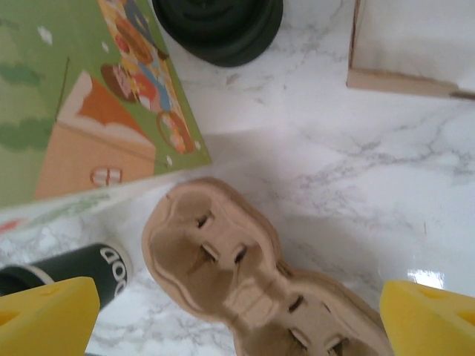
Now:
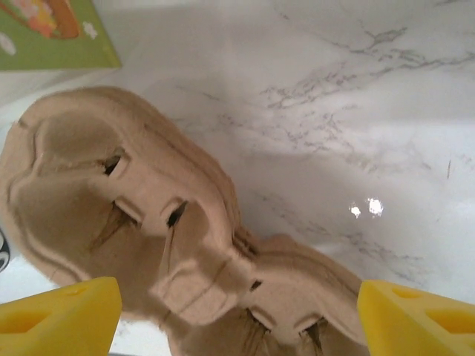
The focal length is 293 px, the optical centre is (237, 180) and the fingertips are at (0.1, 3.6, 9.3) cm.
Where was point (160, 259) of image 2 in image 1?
[230, 283]
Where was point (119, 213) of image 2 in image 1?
[204, 253]
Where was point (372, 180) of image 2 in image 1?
[372, 234]
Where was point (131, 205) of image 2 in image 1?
[212, 247]
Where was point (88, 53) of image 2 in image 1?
[197, 158]
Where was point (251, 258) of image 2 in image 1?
[287, 277]
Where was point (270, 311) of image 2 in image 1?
[306, 331]
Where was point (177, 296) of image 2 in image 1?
[241, 302]
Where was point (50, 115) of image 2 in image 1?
[182, 193]
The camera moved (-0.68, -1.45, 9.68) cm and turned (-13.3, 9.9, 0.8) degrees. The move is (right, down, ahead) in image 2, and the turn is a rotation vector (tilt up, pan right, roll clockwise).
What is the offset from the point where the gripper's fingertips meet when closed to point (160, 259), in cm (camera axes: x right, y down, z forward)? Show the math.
Match in image 1: (230, 283)
Lens distortion: small
With the camera's turn undone = (230, 283) rotated by (13.3, -9.9, -0.8) degrees = (181, 213)
Shift in y = 213 - 259 = -46 px
Pixels from centre = 213 - 180 = 33 px
Depth = (focal length * move down - pixels from centre * move ahead) / shift = (293 * (-1.45) - 33 * 9.68) / (-46) = (-424.85 - 319.44) / (-46) = -744.29 / (-46) = 16.2 cm
Right of the camera = (x - centre x) * depth / focal length = (160 - 237) * 16.2 / 293 = -4.3 cm
Down from the camera = (y - centre y) * depth / focal length = (259 - 180) * 16.2 / 293 = 4.4 cm
Offset = (right, down, depth) - fingertips = (-4.3, 4.4, 16.2) - (0.1, 3.6, 9.3) = (-4.4, 0.8, 6.9) cm
Would the fingertips close on that exact spot? no
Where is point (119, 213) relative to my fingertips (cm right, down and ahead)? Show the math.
Match in image 1: (204, 253)
Lens distortion: small
With the camera's turn undone = (204, 253) rotated by (13.3, -9.9, -0.8) degrees = (153, 185)
Shift in x = 153 - 119 = 34 px
Pixels from centre = 153 - 237 = -84 px
Depth = (focal length * move right - pixels from centre * move ahead) / shift = (293 * (-0.68) - (-84) * 9.68) / 34 = (-199.24 - (-813.12)) / 34 = 613.88 / 34 = 18.1 cm
Right of the camera = (x - centre x) * depth / focal length = (119 - 237) * 18.1 / 293 = -7.3 cm
Down from the camera = (y - centre y) * depth / focal length = (213 - 180) * 18.1 / 293 = 2.0 cm
Offset = (right, down, depth) - fingertips = (-7.3, 2.0, 18.1) - (0.1, 3.6, 9.3) = (-7.4, -1.6, 8.8) cm
Would the fingertips close on that exact spot? no
